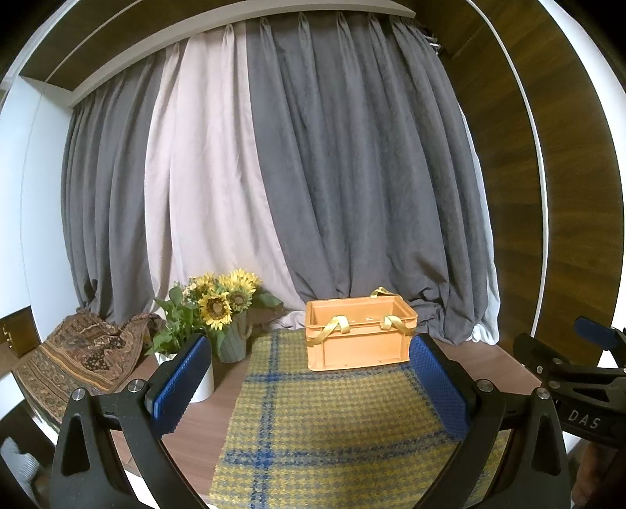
Q: is pixel <311, 183> closer than 49 cm to the camera
A: nope
Q: Guess how far pixel <195, 126> is from the lens. (Unit: cm)
A: It's roughly 64.6 cm from the lens.
Q: Which of pixel <402, 87> or pixel <502, 375> is the shorter distance from the camera?
A: Pixel <502, 375>, it seems.
Q: Estimate the distance between the camera and pixel <450, 173>. (Unit: cm)
A: 55.3 cm, roughly.
